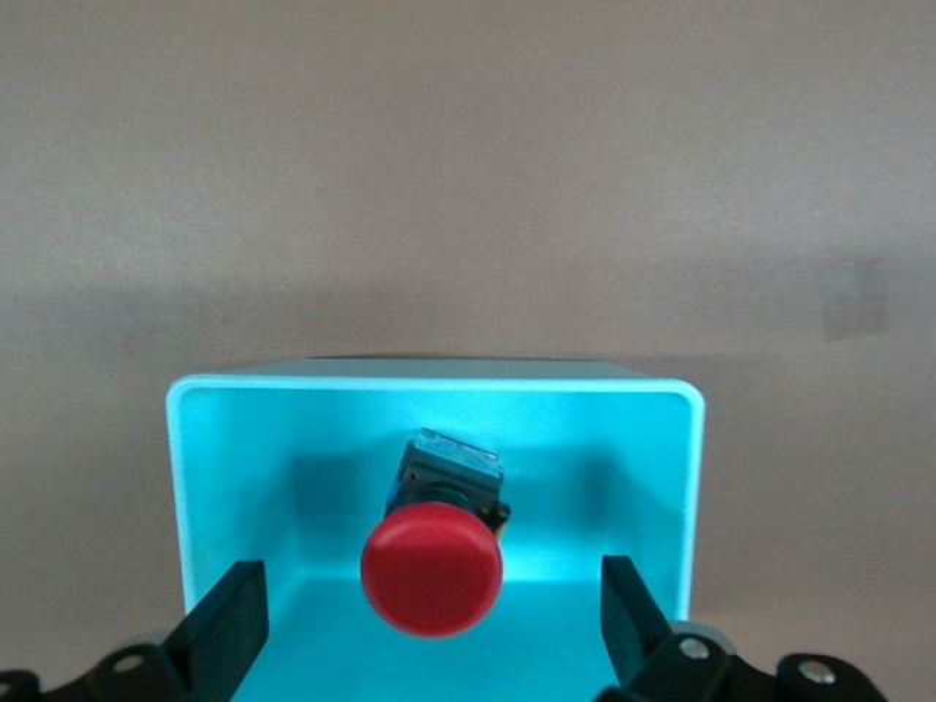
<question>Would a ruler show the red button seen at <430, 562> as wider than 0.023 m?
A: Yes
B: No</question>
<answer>A</answer>
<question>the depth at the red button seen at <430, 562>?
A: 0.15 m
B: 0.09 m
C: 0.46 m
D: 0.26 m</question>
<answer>A</answer>
